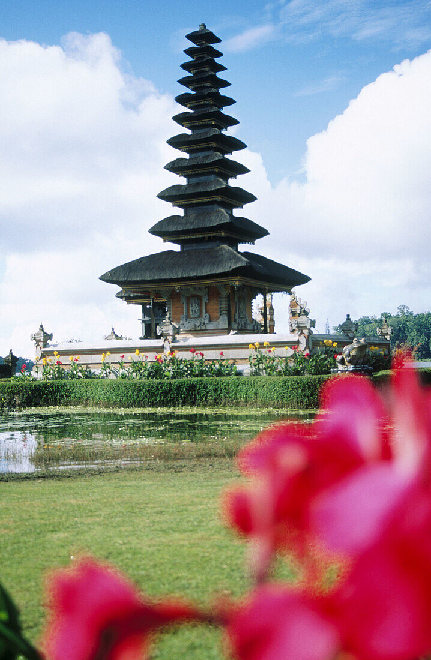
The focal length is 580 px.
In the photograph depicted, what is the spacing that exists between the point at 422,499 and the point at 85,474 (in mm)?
7032

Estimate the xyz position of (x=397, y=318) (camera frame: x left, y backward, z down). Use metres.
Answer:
(-24.80, -79.88, -1.60)

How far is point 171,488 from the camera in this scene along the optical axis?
19.4 feet

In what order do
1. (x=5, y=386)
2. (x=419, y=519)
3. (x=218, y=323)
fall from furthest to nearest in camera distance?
(x=218, y=323) → (x=5, y=386) → (x=419, y=519)

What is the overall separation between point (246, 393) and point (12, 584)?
1260 centimetres

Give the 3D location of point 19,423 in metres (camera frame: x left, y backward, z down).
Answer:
(4.53, -13.51, 2.16)

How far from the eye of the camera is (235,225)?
86.4ft

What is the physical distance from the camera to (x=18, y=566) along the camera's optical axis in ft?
11.7

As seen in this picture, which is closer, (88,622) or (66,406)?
(88,622)

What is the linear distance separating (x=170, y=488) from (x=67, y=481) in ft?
4.75

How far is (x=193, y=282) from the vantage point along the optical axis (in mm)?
25672

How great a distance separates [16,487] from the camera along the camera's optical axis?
20.5 feet

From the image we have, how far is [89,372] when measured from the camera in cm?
2003

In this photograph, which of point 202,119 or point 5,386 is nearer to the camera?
point 5,386

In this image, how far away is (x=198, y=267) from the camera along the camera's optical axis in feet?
82.4

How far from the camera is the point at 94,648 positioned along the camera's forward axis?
33 cm

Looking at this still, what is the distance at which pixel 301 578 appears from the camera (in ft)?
1.24

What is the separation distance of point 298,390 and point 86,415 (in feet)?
18.0

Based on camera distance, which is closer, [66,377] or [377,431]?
[377,431]

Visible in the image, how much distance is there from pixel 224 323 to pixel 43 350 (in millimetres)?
7842

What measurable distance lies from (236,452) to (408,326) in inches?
2804

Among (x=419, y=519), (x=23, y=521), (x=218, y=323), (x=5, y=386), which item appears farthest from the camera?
(x=218, y=323)

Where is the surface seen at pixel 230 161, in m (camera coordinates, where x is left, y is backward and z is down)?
(-0.70, -27.78, -8.03)
